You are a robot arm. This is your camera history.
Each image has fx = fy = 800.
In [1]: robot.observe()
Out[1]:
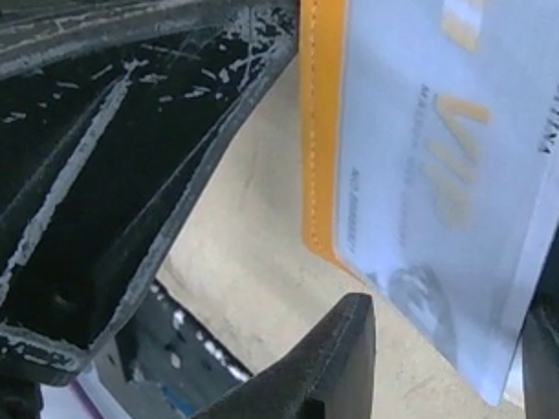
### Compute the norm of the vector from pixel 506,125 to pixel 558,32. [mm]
They're about 18 millimetres apart.

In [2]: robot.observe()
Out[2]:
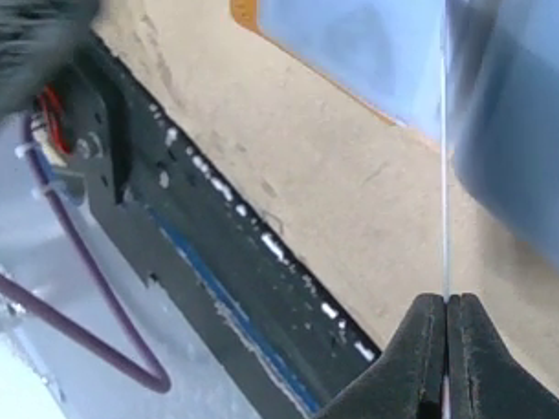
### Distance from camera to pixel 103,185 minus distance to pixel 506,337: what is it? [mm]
By about 226 millimetres.

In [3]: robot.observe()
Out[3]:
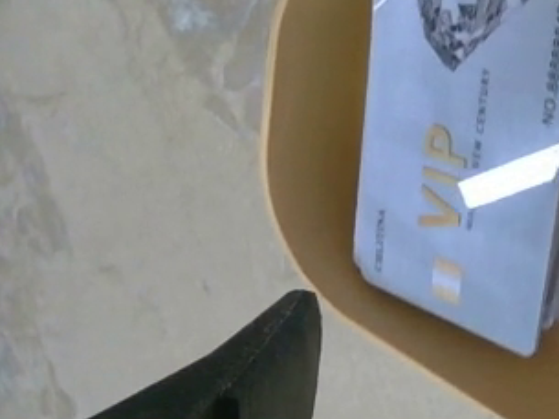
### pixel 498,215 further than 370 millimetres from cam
no

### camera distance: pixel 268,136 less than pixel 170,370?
yes

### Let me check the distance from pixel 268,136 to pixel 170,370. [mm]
Somewhere around 196 millimetres.

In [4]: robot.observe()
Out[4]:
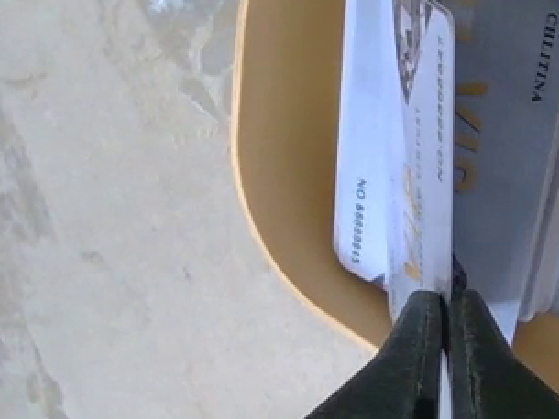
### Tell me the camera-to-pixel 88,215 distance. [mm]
367 millimetres from the camera.

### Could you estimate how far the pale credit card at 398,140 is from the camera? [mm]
Around 158 millimetres.

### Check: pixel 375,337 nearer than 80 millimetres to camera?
no

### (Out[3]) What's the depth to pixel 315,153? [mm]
213 millimetres, roughly.

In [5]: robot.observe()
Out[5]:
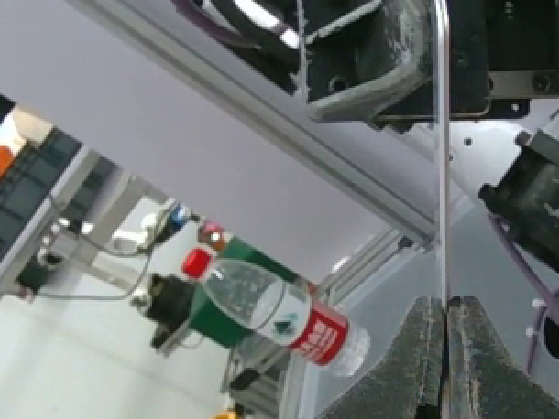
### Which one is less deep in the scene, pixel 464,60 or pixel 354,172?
That would be pixel 464,60.

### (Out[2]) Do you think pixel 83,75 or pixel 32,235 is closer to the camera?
Looks like pixel 83,75.

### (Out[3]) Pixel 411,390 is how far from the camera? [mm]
Estimated at 263 millimetres.

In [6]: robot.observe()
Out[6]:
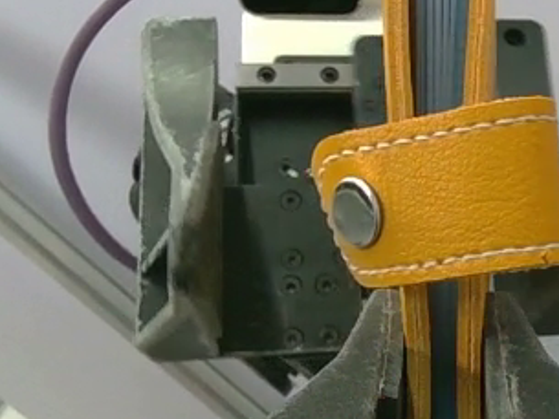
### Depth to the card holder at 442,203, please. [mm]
Depth: 105 millimetres.

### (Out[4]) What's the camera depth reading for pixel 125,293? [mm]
Somewhere near 368 millimetres.

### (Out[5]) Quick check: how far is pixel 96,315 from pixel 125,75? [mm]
Just about 2367 millimetres.

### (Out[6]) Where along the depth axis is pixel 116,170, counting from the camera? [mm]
Pixel 116,170 sits about 798 millimetres away.

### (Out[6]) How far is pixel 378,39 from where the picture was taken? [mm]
That's 261 millimetres.

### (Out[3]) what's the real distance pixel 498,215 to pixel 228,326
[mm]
Best guess: 176 millimetres.

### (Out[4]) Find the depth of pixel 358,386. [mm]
Maybe 96 millimetres.

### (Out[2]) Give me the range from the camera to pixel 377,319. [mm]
Its depth is about 269 millimetres.

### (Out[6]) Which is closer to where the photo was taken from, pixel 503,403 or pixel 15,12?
pixel 503,403

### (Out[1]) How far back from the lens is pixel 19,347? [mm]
157 millimetres, roughly.

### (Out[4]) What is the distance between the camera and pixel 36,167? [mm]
Estimated at 386 millimetres.

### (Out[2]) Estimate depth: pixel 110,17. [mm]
Estimated at 363 millimetres.

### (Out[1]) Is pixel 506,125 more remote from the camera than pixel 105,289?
no

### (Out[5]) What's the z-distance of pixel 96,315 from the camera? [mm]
It's about 3296 millimetres away.

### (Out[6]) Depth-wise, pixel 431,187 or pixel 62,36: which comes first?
Pixel 431,187 is nearer the lens.

